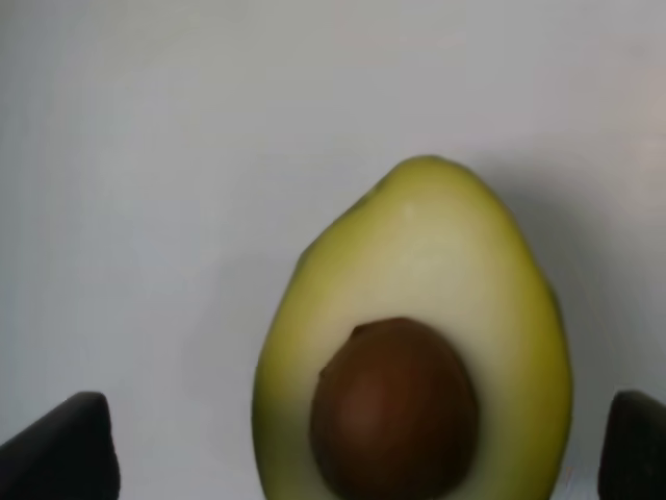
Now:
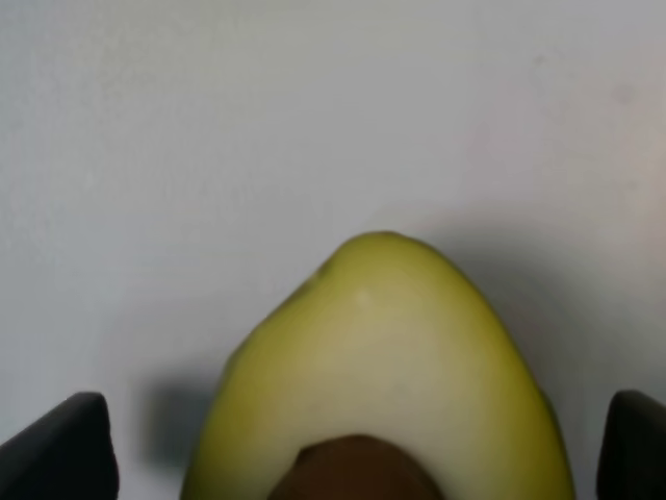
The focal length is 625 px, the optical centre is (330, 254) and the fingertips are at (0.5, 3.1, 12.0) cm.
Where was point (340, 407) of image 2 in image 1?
[387, 294]
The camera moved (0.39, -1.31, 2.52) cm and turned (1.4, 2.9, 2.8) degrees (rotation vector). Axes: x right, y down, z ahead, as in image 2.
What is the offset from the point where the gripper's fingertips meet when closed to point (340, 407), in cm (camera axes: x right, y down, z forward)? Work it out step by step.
Same point in image 1: (387, 294)
Lens distortion: small
With the camera's turn undone = (387, 294) rotated by (-1.4, -2.9, -2.8) degrees = (358, 307)
Parallax in y = 307 - 407 = -100 px
Pixels from centre = 307 - 254 = 53 px
Depth = (focal length × move down - pixels from centre × move ahead) / parallax = (625 × (-1.31) - 53 × 2.52) / (-100) = (-818.75 - 133.56) / (-100) = -952.31 / (-100) = 9.5 cm
Right of the camera = (x - centre x) × depth / focal length = (340 - 330) × 9.5 / 625 = 0.2 cm
Down from the camera = (y - centre y) × depth / focal length = (407 - 254) × 9.5 / 625 = 2.3 cm
From the fingertips = (right, down, depth) - fingertips = (0.2, 2.3, 9.5) - (0.5, 3.1, 12.0) = (-0.3, -0.8, -2.5) cm
Is that point where the fingertips would close? maybe
